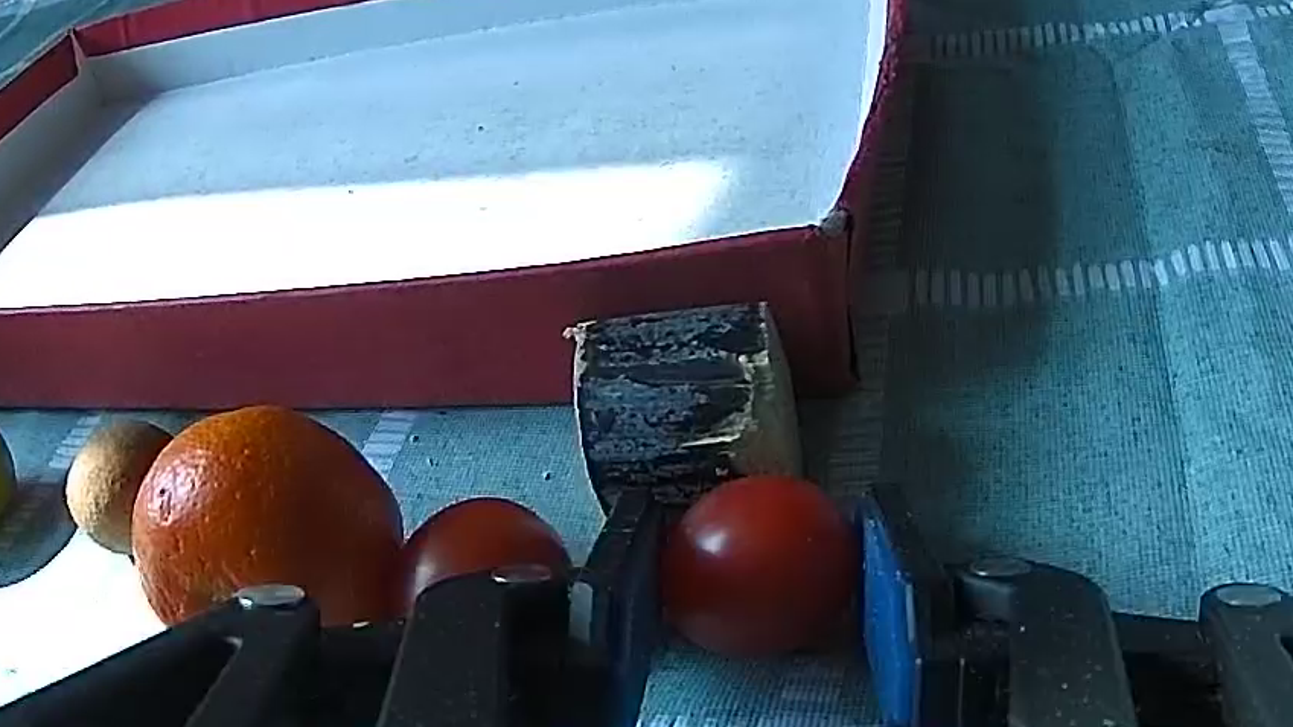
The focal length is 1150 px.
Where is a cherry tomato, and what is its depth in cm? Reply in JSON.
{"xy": [756, 563], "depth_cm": 13.0}
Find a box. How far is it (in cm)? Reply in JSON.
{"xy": [341, 185], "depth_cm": 30.5}
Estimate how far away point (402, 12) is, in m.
0.375
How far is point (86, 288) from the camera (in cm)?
28.7
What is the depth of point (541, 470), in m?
0.201
